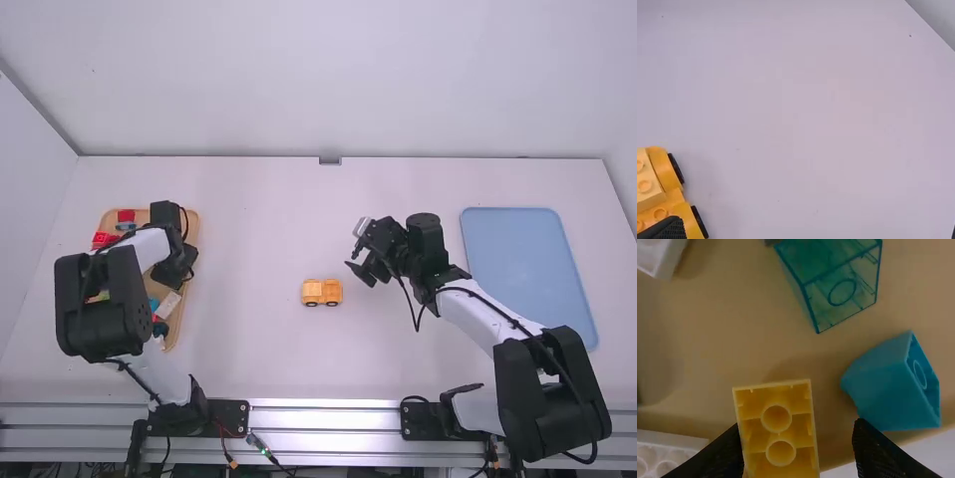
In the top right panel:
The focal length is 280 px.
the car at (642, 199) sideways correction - 11.5 cm left.
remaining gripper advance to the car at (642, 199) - 7.1 cm.
